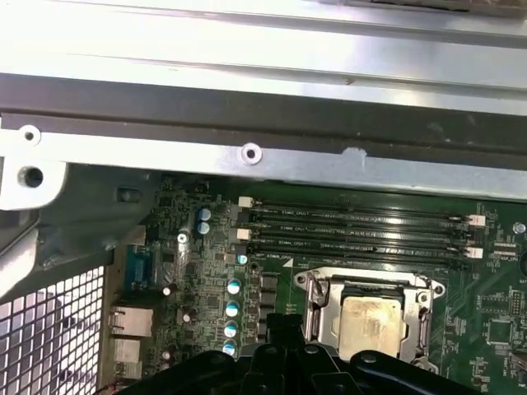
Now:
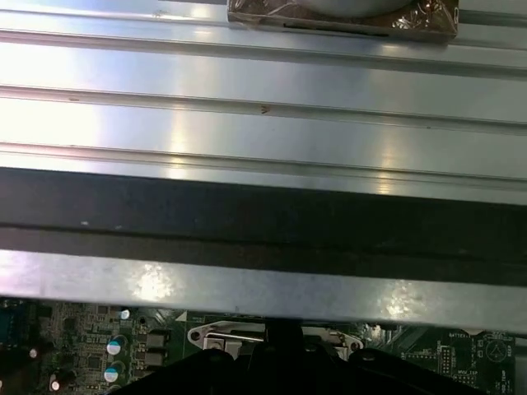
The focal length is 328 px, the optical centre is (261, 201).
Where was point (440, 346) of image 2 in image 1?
[511, 290]
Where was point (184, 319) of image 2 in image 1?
[291, 265]
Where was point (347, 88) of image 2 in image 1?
[427, 61]
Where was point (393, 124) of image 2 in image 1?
[467, 96]
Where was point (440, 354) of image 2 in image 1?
[511, 297]
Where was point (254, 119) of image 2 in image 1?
[341, 90]
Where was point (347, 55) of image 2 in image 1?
[428, 30]
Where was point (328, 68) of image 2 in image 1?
[410, 43]
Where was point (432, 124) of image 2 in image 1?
[503, 96]
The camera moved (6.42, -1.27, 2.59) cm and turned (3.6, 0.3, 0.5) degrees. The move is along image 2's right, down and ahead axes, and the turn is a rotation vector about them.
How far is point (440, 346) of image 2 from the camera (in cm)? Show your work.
Match in image 1: (511, 290)
Lens distortion: small
With the camera's turn undone = (511, 290) rotated by (-3.6, -0.3, -0.5) degrees = (514, 310)
Shift in x = 514 - 440 = 74 px
Pixels from centre = 514 - 261 = 253 px
Depth = (focal length * move right - pixels from centre * move ahead) / shift = (328 * 6.42 - 253 * 2.59) / 74 = (2105.76 - 655.27) / 74 = 1450.49 / 74 = 19.6 cm
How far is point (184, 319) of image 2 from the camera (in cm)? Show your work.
Match in image 1: (291, 265)
Lens distortion: small
With the camera's turn undone = (291, 265) rotated by (-3.6, -0.3, -0.5) degrees = (290, 286)
Shift in x = 290 - 184 = 106 px
Pixels from centre = 290 - 261 = 29 px
Depth = (focal length * move right - pixels from centre * move ahead) / shift = (328 * 6.42 - 29 * 2.59) / 106 = (2105.76 - 75.11) / 106 = 2030.65 / 106 = 19.2 cm
